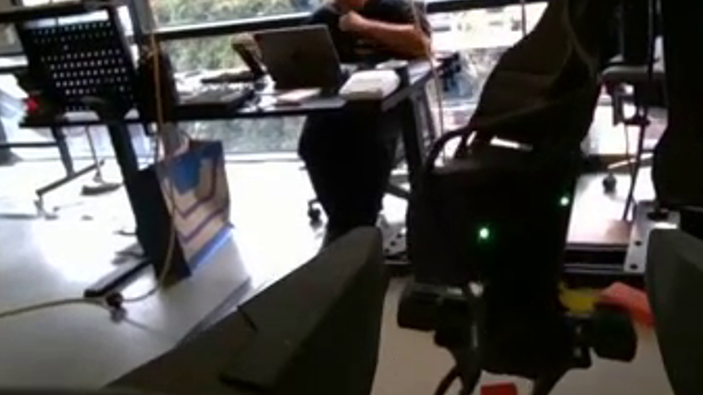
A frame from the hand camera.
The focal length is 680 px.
1. Determine whether the spot at pixel [562, 55] or the spot at pixel [144, 329] is closer to the camera.
spot at pixel [562, 55]
2. Based on this photo, what's the distance between the spot at pixel [562, 55] and the spot at pixel [674, 55]? I need it in meters. Digits only.
0.21
3. Of the spot at pixel [674, 55] and the spot at pixel [200, 169], is the latter farther from the camera? True or false?
True.
4. Is the spot at pixel [36, 206] nearer to the camera than the spot at pixel [652, 102], or the other way round?
spot at pixel [652, 102]
5. Compute the depth of the spot at pixel [356, 102] in camera coordinates. I need it in meters. Digits only.
2.08
